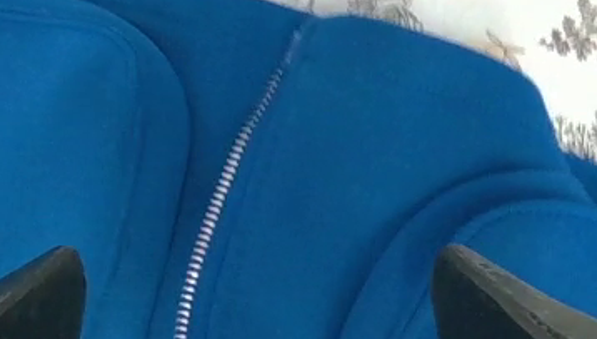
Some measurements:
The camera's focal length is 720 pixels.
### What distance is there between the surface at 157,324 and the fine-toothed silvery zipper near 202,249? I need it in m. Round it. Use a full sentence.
The estimated distance from the fine-toothed silvery zipper near 202,249 to the surface at 157,324 is 0.03 m.

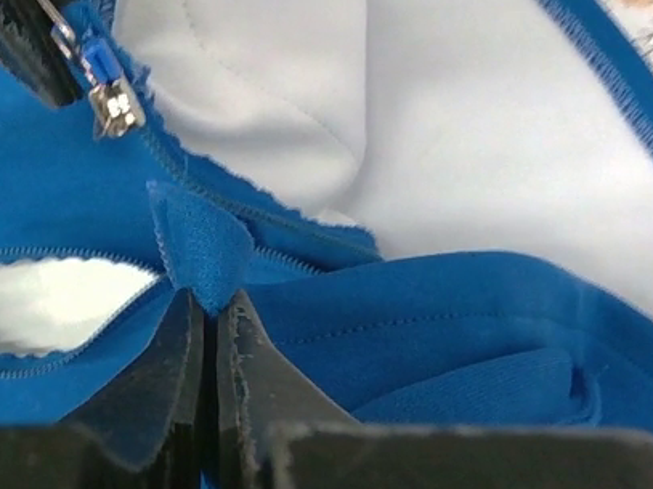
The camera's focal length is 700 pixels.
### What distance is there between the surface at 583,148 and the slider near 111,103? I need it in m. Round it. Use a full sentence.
The estimated distance from the slider near 111,103 to the surface at 583,148 is 0.23 m.

